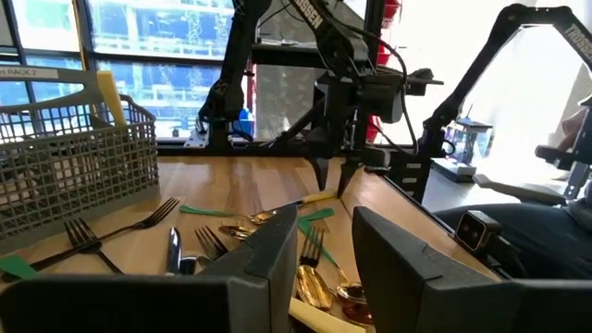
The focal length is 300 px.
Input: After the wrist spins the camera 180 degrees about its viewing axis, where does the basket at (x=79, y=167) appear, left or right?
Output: right
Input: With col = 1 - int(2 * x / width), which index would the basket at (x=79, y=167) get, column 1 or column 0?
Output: column 1
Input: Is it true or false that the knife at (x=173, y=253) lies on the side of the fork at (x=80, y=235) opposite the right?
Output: false
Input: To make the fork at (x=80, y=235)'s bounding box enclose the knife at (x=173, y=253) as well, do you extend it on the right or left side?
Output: right
